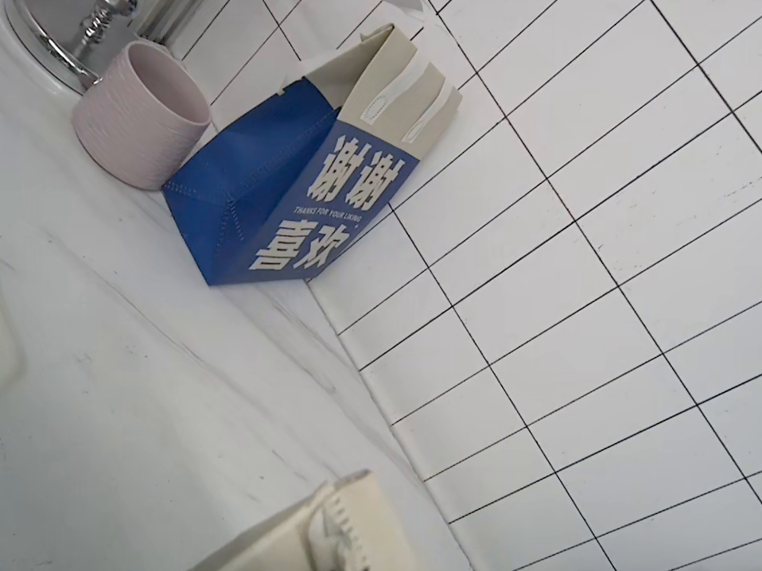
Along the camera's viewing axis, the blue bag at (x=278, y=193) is 0.49 metres out.
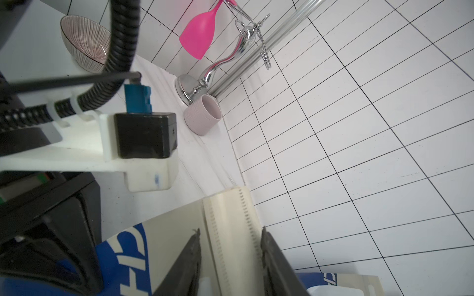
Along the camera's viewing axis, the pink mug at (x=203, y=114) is 0.50 metres out.
